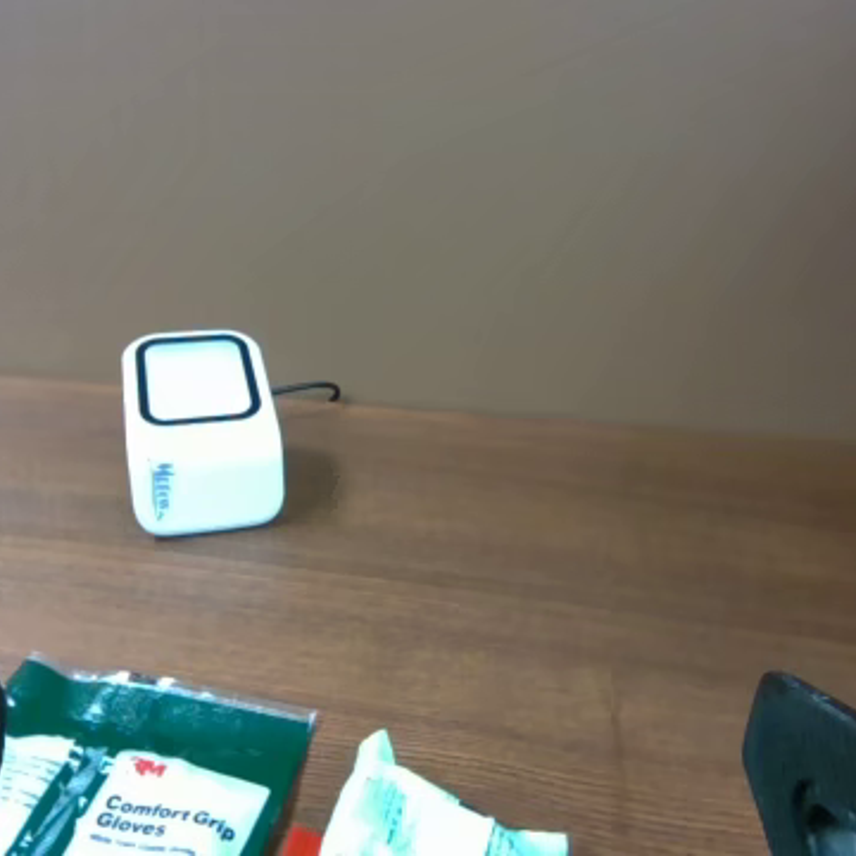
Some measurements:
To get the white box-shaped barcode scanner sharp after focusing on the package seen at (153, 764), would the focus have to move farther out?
yes
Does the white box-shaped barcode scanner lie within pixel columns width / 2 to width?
no
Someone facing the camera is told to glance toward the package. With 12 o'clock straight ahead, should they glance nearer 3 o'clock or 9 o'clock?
3 o'clock
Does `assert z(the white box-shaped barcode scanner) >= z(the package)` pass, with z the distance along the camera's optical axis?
yes
